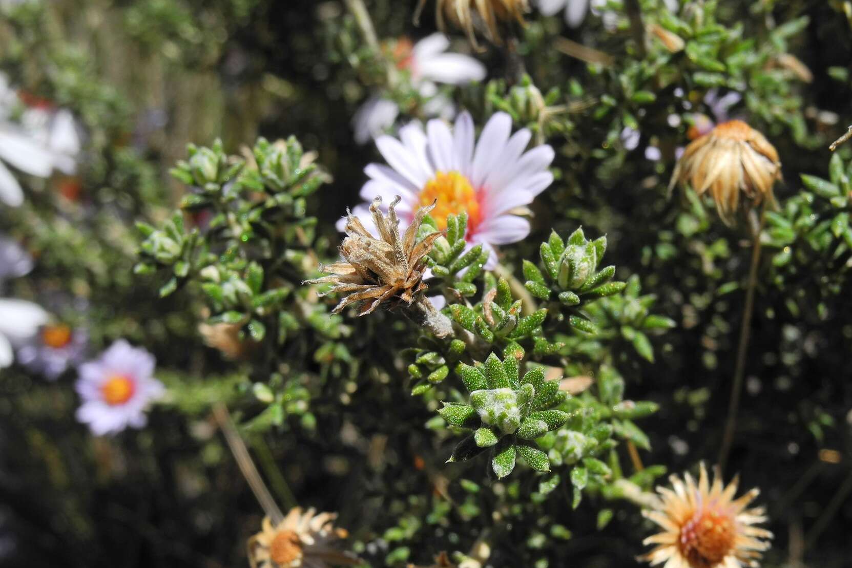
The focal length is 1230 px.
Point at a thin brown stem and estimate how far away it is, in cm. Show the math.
Pixel: (743, 342)
Edge pixels: (724, 467), (757, 214)
Size in the image = √((757 − 724)² + (467 − 214)²) = 255 px
Actual size ≈ 4.4 cm
Depth = focal length × actual size ÷ size in the image = 1230 × 4.4 ÷ 255 = 21.2 cm
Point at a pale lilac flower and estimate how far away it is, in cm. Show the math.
Pixel: (463, 177)
Edge pixels: (364, 169), (549, 183)
Size in the image = √((549 − 364)² + (183 − 169)²) = 186 px
Actual size ≈ 2.9 cm
Depth = focal length × actual size ÷ size in the image = 1230 × 2.9 ÷ 186 = 19.2 cm
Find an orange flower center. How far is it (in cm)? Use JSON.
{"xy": [707, 538], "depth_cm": 18.2}
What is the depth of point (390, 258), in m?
0.159
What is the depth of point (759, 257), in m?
0.203
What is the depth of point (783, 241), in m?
0.195
